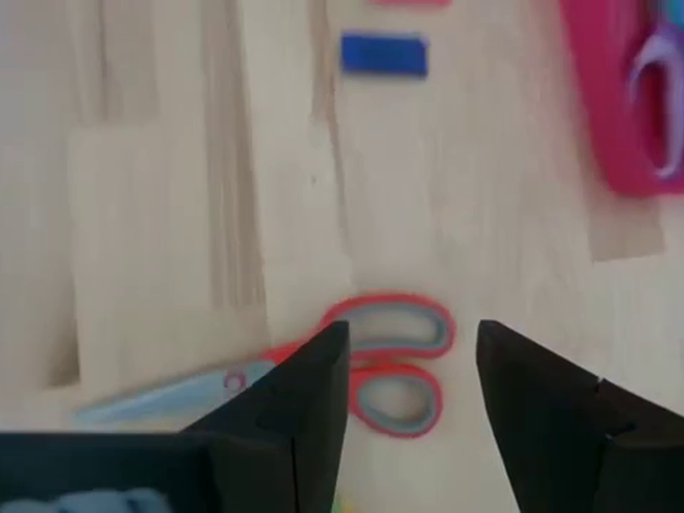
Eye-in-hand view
the spot at (651,221) depth estimate - 265mm.
nearest to cam (the spot at (583,431)|the spot at (42,109)) - The spot at (583,431).
the spot at (29,301) distance from the spot at (651,221) - 347mm.
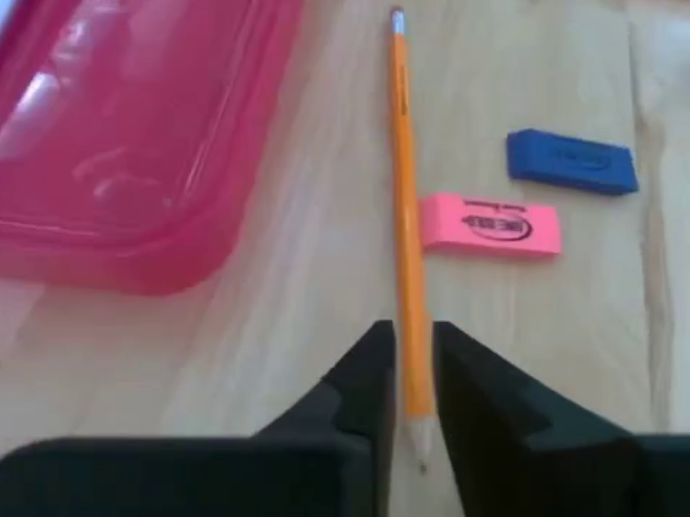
the spot at (194,464) depth estimate - 36mm.
nearest to cam (the spot at (499,463)|the spot at (483,102)) - The spot at (499,463).
the spot at (387,160) distance from the spot at (499,463) - 129mm.
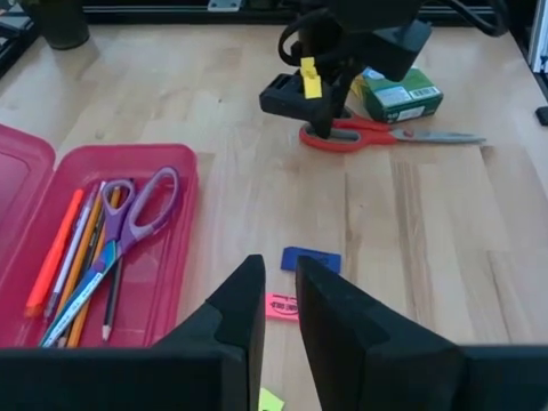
the spot at (435,317) depth estimate - 295mm.
nearest to cam (the spot at (53,53)|the spot at (317,202)) - The spot at (317,202).
the spot at (317,202) distance from the spot at (384,85) - 171mm.
